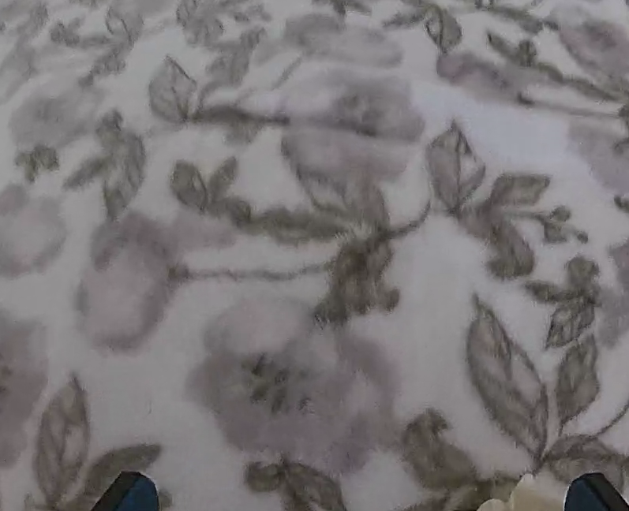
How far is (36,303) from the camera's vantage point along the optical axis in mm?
189

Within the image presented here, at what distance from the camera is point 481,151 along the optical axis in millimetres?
204

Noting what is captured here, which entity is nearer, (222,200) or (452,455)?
(452,455)

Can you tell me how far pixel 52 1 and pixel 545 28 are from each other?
1.228ft

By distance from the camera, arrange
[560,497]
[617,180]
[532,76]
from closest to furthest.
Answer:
[560,497], [617,180], [532,76]

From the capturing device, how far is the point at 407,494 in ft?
0.470

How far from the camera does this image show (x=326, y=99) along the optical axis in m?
0.223

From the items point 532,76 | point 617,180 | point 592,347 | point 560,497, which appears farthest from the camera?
point 532,76

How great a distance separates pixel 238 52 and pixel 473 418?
0.220 metres

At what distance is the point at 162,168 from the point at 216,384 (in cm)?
10.6

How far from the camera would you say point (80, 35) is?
287 millimetres

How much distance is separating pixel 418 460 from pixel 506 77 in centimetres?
19.9

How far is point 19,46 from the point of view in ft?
0.973

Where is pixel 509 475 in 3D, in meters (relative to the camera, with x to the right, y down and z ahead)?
(0.066, 0.074, 0.143)

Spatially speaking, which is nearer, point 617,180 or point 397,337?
point 397,337

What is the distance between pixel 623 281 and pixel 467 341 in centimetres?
7.8

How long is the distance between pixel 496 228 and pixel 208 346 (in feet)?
0.402

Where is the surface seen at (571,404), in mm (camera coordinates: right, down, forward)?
(94, 52, 153)

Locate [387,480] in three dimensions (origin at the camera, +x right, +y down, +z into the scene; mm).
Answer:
(24, 74, 146)

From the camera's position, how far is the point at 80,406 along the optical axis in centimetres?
16.6

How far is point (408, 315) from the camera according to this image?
6.83 inches

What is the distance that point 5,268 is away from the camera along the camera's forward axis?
200 mm

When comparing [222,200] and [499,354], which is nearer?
[499,354]
